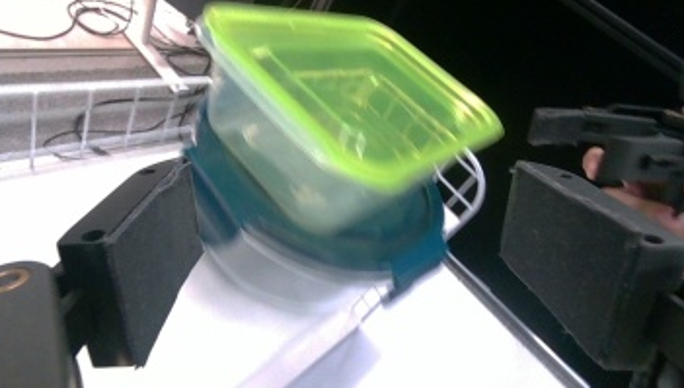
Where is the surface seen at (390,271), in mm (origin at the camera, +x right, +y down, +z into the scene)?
(22, 35, 192)

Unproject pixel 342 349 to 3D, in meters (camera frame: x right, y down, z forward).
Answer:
(0.000, 0.176, 0.476)

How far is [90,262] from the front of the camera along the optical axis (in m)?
0.07

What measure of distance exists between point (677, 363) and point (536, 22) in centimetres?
118.4

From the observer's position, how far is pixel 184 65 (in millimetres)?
1743

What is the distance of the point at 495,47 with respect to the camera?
1140 mm

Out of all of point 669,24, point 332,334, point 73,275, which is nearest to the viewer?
point 73,275

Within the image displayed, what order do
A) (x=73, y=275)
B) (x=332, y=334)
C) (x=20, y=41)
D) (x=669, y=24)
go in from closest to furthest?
(x=73, y=275) → (x=332, y=334) → (x=669, y=24) → (x=20, y=41)

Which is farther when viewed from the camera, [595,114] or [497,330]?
[497,330]

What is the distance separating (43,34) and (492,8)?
4.932 feet

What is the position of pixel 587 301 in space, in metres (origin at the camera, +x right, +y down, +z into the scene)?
(0.049, 0.022, 0.087)

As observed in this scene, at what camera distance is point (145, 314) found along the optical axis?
0.268 ft

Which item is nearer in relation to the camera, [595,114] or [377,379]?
[595,114]

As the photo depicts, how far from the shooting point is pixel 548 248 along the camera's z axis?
97 millimetres

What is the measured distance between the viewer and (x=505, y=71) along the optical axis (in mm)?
1141

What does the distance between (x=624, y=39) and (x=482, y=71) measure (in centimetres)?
32.0

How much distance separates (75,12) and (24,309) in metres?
2.03

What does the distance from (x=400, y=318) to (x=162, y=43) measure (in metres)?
1.71

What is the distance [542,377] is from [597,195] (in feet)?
2.03

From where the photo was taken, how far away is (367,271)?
0.618 ft

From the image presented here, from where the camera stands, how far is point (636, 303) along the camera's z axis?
0.08 m

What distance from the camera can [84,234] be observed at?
0.233 feet
